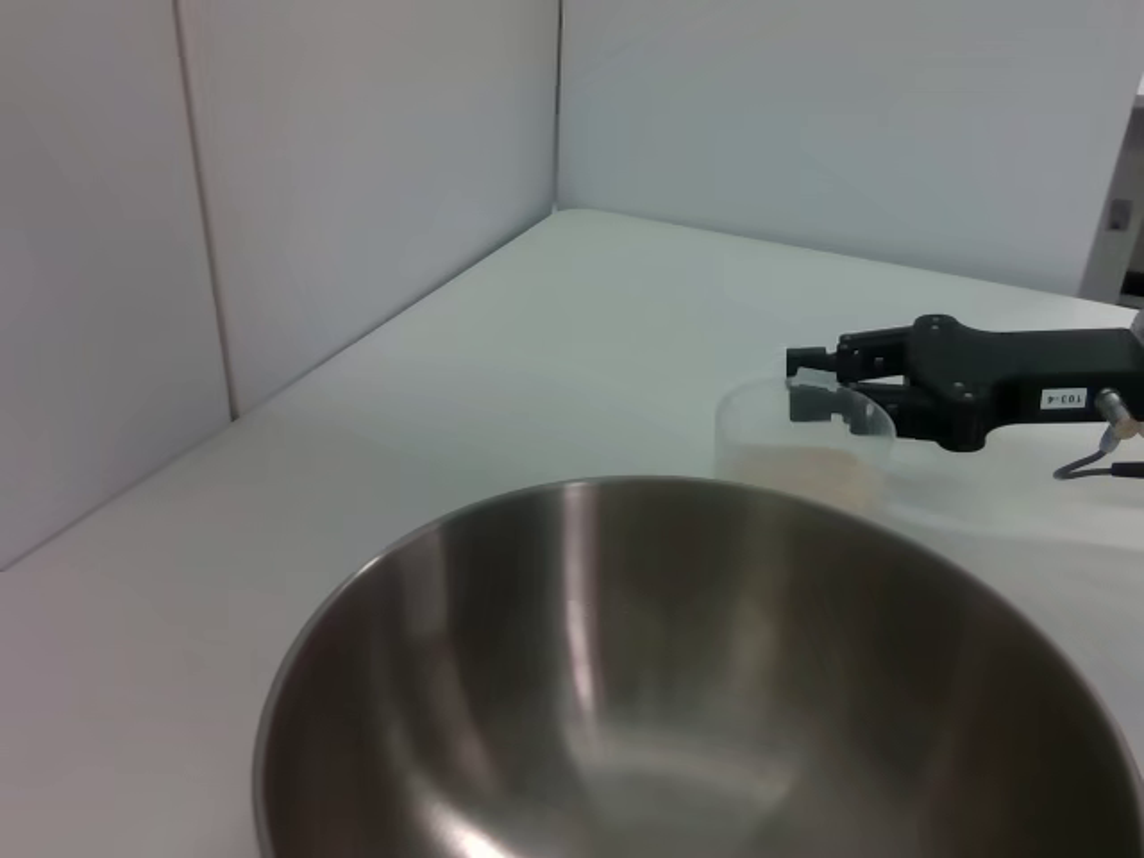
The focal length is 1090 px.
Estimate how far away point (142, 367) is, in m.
0.511
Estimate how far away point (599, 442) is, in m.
0.570
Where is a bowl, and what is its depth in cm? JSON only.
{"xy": [633, 669], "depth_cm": 39.1}
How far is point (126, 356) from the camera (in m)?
0.501
